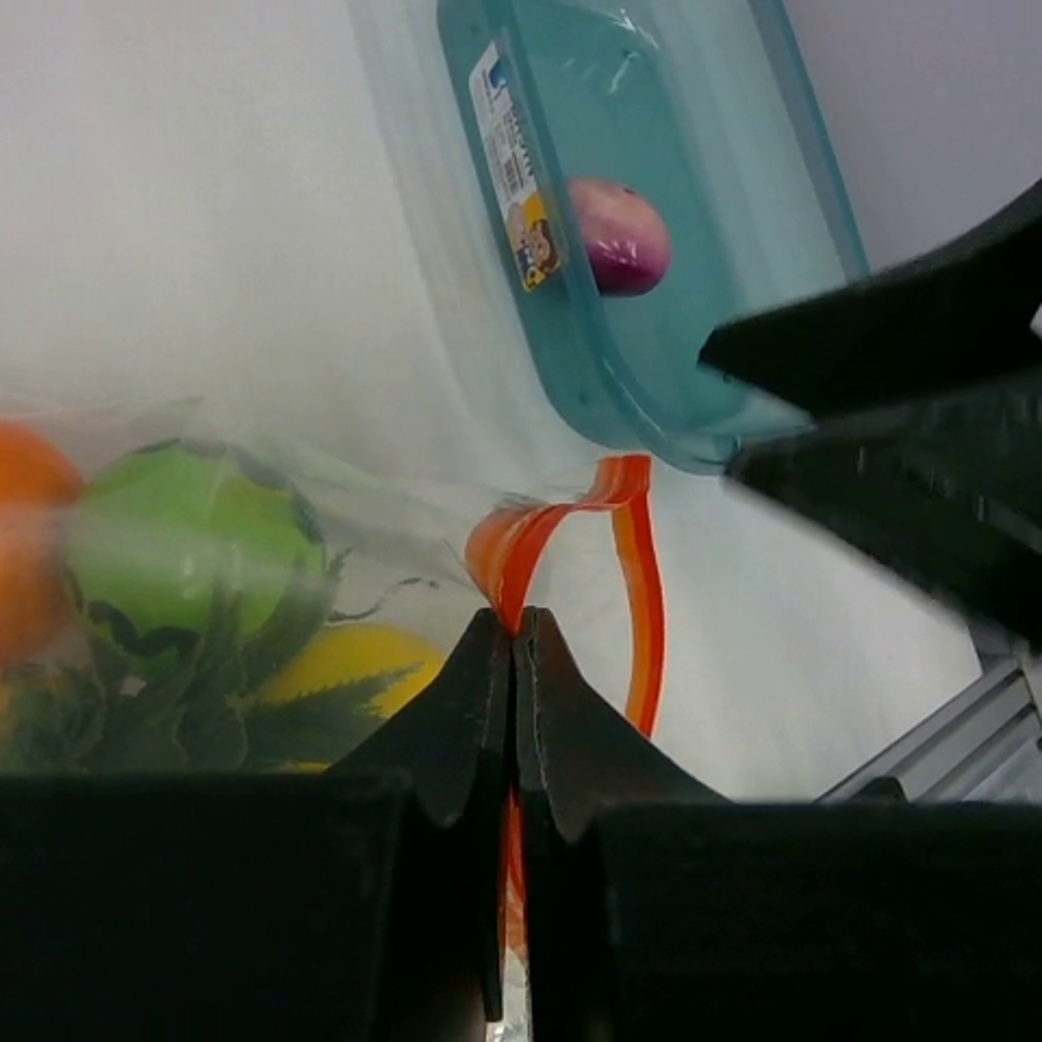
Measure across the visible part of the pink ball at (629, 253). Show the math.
Physical size ≈ 6.3 cm
Edges: (606, 182), (643, 293)
Size in pixels = √((643 - 606)² + (293 - 182)²) = 117 px
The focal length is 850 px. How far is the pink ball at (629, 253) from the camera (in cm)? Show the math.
Distance from the camera = focal length · physical size / size in pixels = 850 · 6.3 / 117 = 45.8 cm
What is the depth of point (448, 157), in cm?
47.8
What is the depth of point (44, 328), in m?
0.344
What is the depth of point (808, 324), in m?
0.238
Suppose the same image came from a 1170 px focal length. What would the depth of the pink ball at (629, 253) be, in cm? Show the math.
Distance from the camera = focal length · physical size / size in pixels = 1170 · 6.3 / 117 = 63.0 cm
